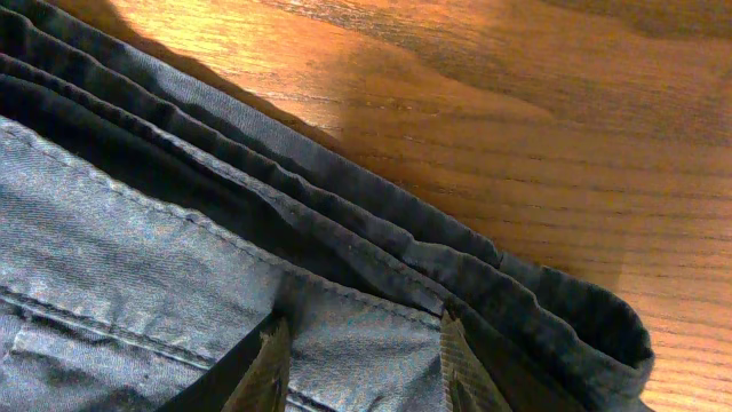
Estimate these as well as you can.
The distance from the camera to the surface at [703, 220] comes out to 89 mm.
The camera sees the surface at [450, 275] at a depth of 90 mm.
The distance separating the surface at [703, 220] and the surface at [100, 196] is roughly 146 mm.
From where the picture was taken, the surface at [269, 149] is about 88 mm away.
The camera sees the surface at [691, 238] at a depth of 90 mm.
From the lens, the surface at [227, 107] is about 86 mm away.
The surface at [682, 231] appears at a camera distance of 90 mm.
Looking through the camera, the surface at [100, 196] is about 89 mm away.
